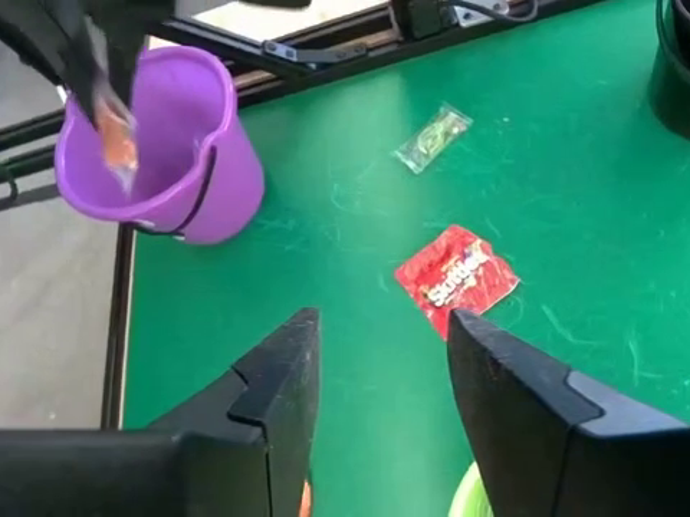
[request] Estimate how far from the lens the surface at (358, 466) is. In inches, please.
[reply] About 14.4 inches
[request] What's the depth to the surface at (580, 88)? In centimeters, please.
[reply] About 43.1 centimeters
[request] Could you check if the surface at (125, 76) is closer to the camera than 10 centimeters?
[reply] No
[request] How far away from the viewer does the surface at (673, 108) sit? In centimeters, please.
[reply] About 37.2 centimeters
